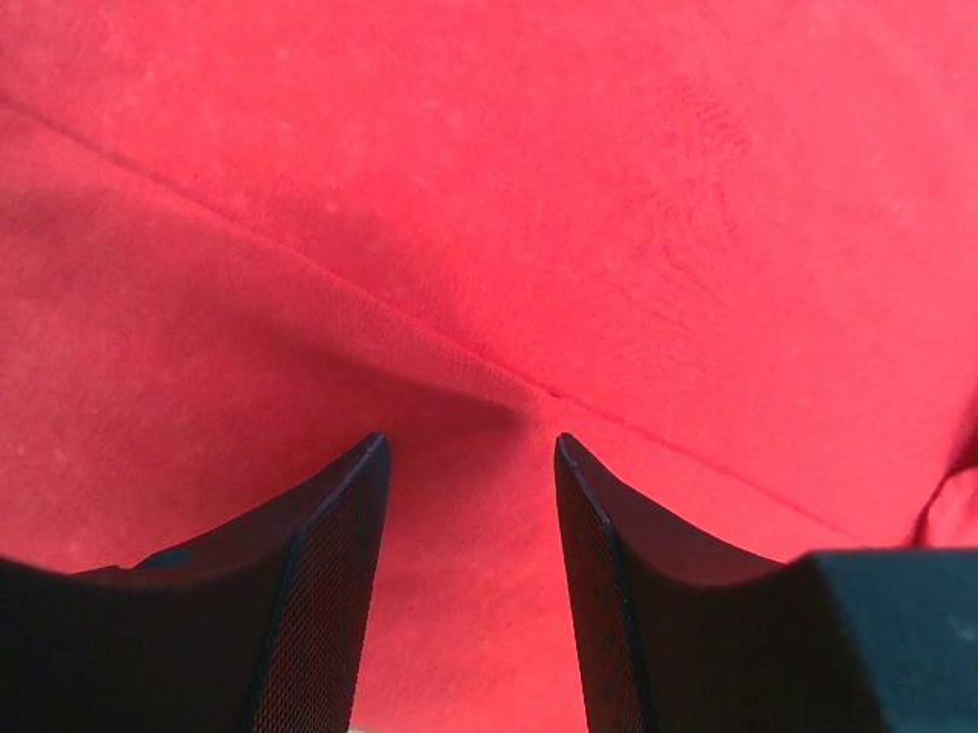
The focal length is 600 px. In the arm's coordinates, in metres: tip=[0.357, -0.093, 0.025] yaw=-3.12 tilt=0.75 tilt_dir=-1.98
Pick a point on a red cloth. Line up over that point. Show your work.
Red cloth: at (670, 232)
Spot straight below the gripper: (455, 438)
Gap right in the picture ≈ 0.064 m
Gap up in the picture ≈ 0.054 m
Picture right, in the arm's axes = (cos(yaw), sin(yaw)) = (cos(-3.12), sin(-3.12)) = (-1.000, -0.022)
Picture up, in the arm's axes = (-sin(yaw), cos(yaw)) = (0.022, -1.000)
Move = gap right * picture right + gap up * picture up = 0.064 * (-1.000, -0.022) + 0.054 * (0.022, -1.000) = (-0.063, -0.055) m
Goal = tip + move = (0.357, -0.093) + (-0.063, -0.055) = (0.294, -0.148) m
Distance to move = sqrt((-0.063)^2 + (-0.055)^2) = 0.084 m
Lined up to begin with (within 0.02 m)? 0.084 >= 0.02, so no
